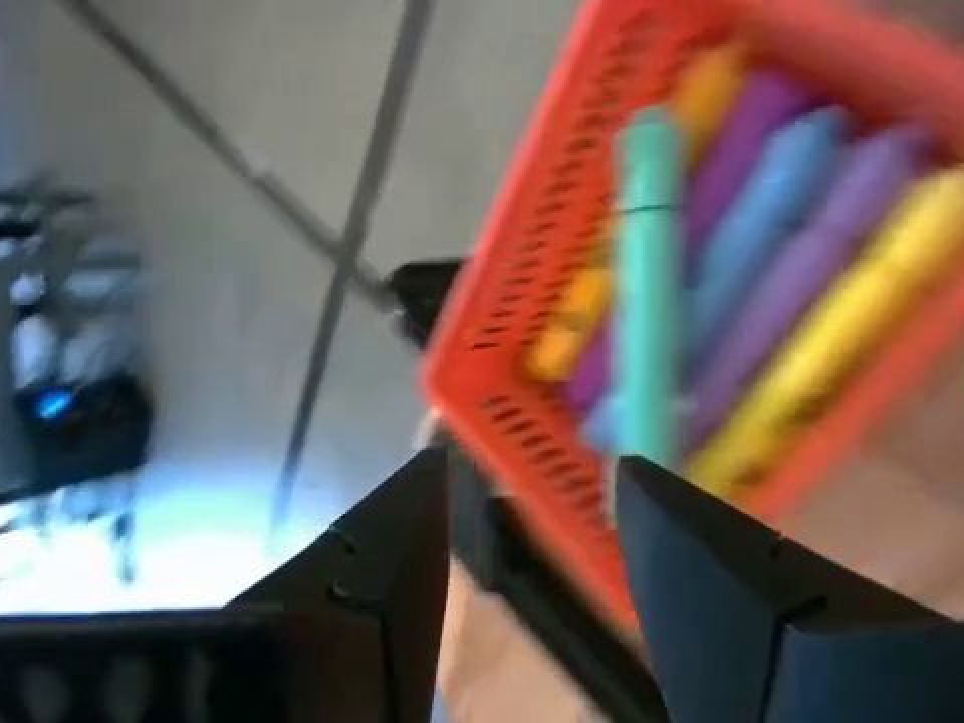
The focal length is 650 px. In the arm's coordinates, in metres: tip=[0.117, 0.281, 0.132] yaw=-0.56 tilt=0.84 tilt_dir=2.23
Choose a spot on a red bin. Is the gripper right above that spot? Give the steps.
Red bin: at (796, 262)
Spot straight below the gripper: (793, 410)
Gap right in the image ≈ 0.000 m
Gap up in the image ≈ 0.041 m
Image right, in the arm's axes = (cos(yaw), sin(yaw)) = (cos(-0.56), sin(-0.56)) = (0.847, -0.531)
Image up, in the arm's axes = (-sin(yaw), cos(yaw)) = (0.531, 0.847)
Move = gap right × image right + gap up × image up = 0.000 × (0.847, -0.531) + 0.041 × (0.531, 0.847) = (0.022, 0.035) m
Goal = tip + move = (0.117, 0.281) + (0.022, 0.035) = (0.139, 0.316) m
Distance to move = √(0.022² + 0.035²) = 0.041 m
Lined up (within 0.02 m)? 0.041 ≥ 0.02, so no
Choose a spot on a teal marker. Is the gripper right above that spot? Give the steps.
Teal marker: at (645, 282)
Spot straight below the gripper: (793, 410)
Gap right in the image ≈ -0.031 m
Gap up in the image ≈ 0.036 m
Image right, in the arm's axes = (cos(yaw), sin(yaw)) = (cos(-0.56), sin(-0.56)) = (0.847, -0.531)
Image up, in the arm's axes = (-sin(yaw), cos(yaw)) = (0.531, 0.847)
Move = gap right × image right + gap up × image up = -0.031 × (0.847, -0.531) + 0.036 × (0.531, 0.847) = (-0.007, 0.047) m
Goal = tip + move = (0.117, 0.281) + (-0.007, 0.047) = (0.110, 0.328) m
Distance to move = √((-0.007)² + 0.047²) = 0.048 m
Lined up (within 0.02 m)? 0.048 ≥ 0.02, so no
